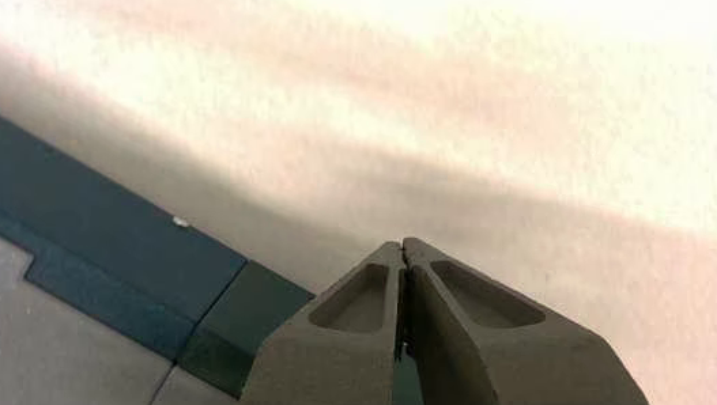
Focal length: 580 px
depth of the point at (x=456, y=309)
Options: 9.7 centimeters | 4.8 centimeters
9.7 centimeters
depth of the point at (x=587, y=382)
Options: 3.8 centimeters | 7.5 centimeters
7.5 centimeters
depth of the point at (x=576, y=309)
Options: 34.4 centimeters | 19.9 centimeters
19.9 centimeters
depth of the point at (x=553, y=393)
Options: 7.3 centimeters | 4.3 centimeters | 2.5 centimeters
7.3 centimeters
